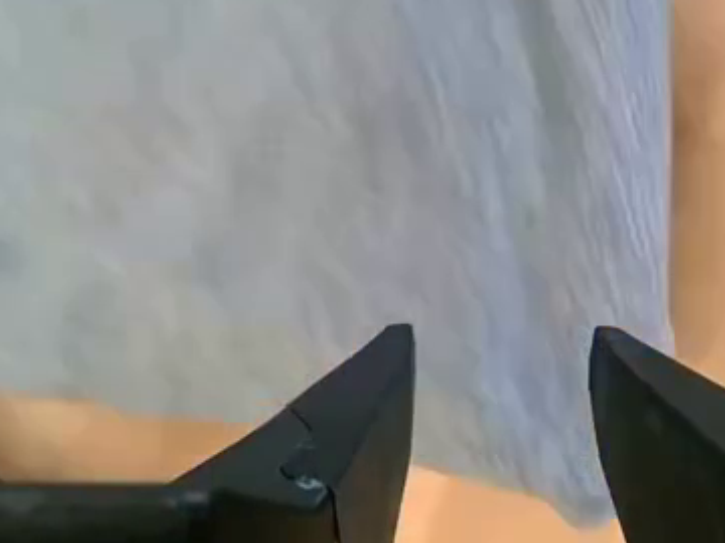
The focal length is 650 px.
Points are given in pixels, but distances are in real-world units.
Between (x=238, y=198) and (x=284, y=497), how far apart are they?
0.127m

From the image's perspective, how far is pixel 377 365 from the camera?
0.292 feet

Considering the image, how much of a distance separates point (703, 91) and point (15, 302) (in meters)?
0.208

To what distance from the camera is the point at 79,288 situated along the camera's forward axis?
203 millimetres

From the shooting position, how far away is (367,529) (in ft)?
0.241

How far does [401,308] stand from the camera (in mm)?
163

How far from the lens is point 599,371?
9.5 centimetres

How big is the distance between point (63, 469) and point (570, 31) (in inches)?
8.58

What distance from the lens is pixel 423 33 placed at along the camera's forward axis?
14.2 centimetres

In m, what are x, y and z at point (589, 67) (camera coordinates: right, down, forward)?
(0.047, -0.043, 0.131)

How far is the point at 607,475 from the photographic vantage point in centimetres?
9.3

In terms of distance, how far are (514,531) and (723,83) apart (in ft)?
0.405

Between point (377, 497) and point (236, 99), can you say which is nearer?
point (377, 497)

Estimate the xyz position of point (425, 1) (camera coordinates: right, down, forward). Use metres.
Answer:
(0.014, -0.059, 0.139)

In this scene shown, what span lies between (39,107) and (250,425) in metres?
0.110

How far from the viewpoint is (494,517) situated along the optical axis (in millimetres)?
176

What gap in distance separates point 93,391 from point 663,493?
0.625 ft

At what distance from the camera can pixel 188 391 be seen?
0.202m

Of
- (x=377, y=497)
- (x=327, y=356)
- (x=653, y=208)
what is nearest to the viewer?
(x=377, y=497)

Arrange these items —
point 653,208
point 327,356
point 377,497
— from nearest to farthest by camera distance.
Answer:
point 377,497 < point 653,208 < point 327,356

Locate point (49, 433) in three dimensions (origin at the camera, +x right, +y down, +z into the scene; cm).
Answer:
(-10.8, 5.6, 23.8)

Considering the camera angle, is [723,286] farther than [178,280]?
No

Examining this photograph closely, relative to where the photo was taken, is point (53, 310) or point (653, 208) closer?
point (653, 208)
